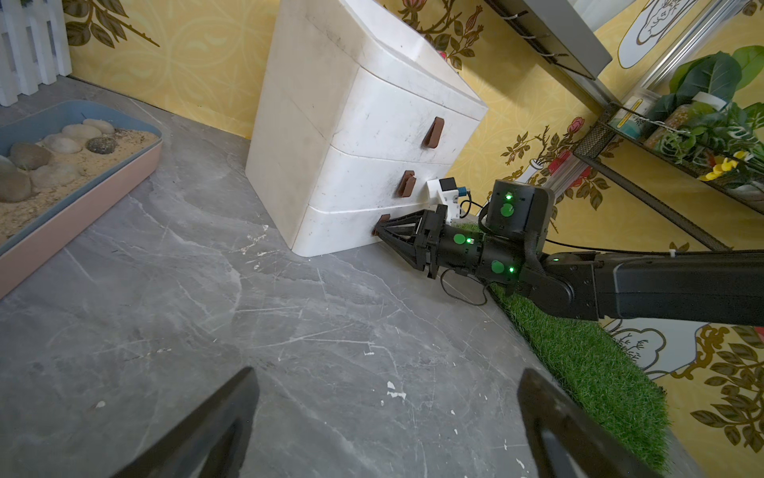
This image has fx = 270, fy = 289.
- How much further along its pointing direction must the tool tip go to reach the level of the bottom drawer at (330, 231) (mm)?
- 263mm
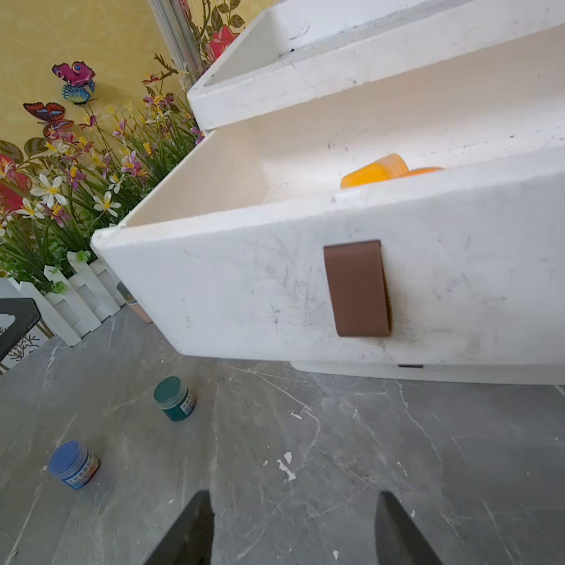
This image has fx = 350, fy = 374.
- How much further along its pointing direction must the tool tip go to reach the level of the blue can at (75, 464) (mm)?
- 171mm
